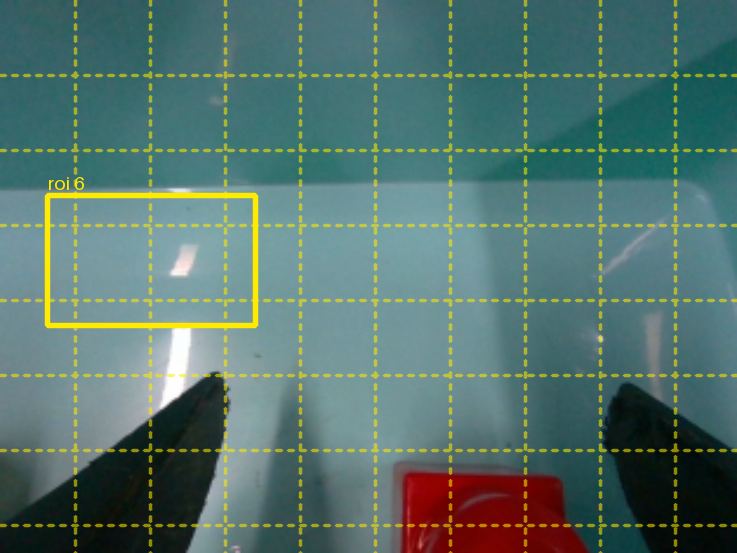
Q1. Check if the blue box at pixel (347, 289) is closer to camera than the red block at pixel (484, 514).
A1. No.

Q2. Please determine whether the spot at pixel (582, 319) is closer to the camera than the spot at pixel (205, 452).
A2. No.

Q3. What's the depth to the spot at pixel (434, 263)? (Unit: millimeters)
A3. ~139 mm.

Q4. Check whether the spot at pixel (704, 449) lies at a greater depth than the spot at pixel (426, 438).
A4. No.

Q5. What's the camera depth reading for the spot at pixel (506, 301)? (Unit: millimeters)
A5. ~136 mm.

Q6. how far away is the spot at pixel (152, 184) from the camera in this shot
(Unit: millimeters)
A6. ~144 mm.

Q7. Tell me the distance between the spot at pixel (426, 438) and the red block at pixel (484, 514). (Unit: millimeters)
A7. ~53 mm.

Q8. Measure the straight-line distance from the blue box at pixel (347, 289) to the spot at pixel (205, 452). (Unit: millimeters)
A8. ~62 mm.

